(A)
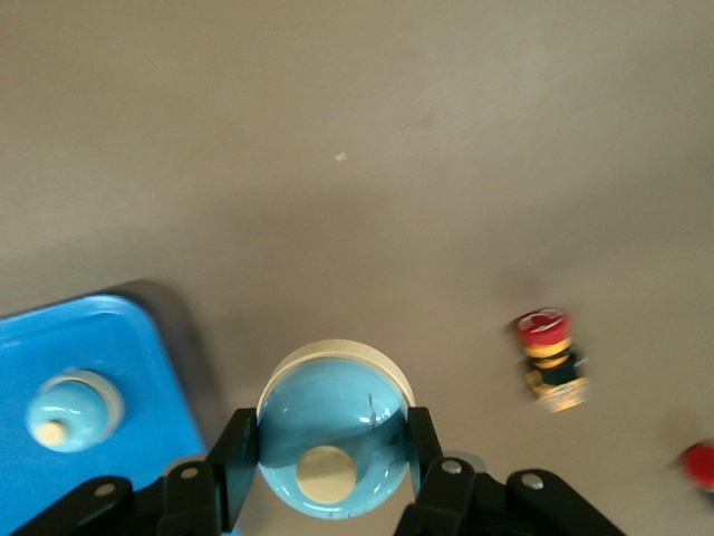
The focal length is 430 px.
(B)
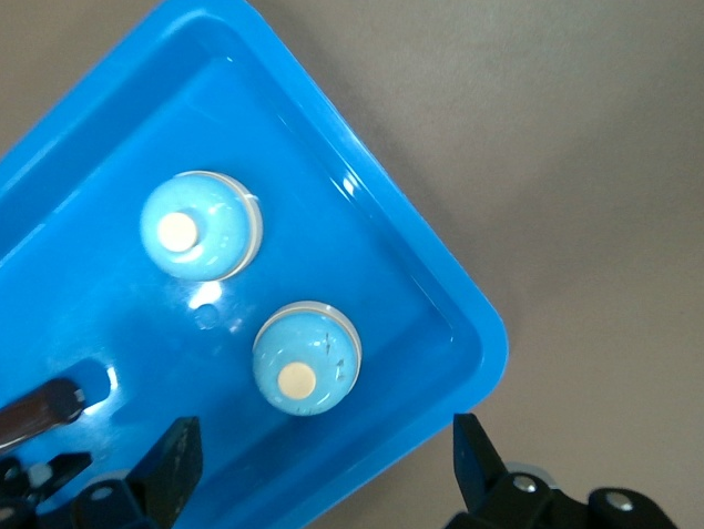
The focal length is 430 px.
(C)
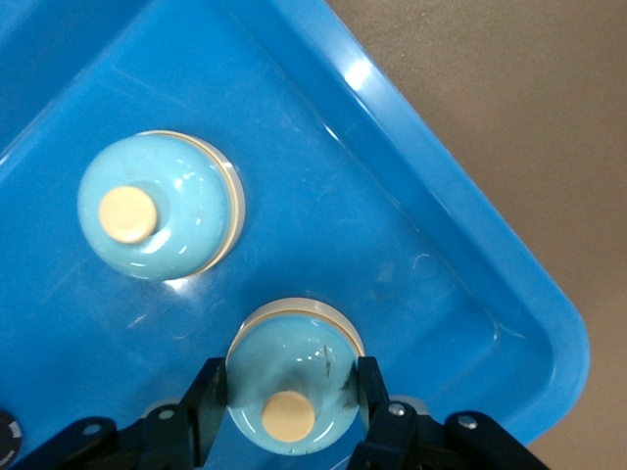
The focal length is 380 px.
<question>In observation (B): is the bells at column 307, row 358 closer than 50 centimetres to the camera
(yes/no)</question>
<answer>Yes.</answer>
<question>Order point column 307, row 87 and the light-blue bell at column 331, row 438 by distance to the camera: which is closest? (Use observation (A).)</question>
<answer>The light-blue bell at column 331, row 438.</answer>
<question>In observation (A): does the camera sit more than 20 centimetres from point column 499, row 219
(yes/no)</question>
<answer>Yes.</answer>
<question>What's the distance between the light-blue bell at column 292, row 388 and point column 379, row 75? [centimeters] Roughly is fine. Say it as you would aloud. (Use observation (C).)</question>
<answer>Twelve centimetres.</answer>
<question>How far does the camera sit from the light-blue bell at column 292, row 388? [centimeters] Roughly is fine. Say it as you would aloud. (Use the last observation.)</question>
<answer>Fourteen centimetres.</answer>
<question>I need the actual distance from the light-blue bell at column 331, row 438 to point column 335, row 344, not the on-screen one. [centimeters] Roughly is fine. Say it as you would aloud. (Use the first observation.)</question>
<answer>Four centimetres.</answer>
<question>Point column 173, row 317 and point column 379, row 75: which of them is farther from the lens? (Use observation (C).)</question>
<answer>Point column 173, row 317.</answer>
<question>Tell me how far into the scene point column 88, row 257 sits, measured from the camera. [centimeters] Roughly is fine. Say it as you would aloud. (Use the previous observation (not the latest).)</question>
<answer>Twenty-six centimetres.</answer>
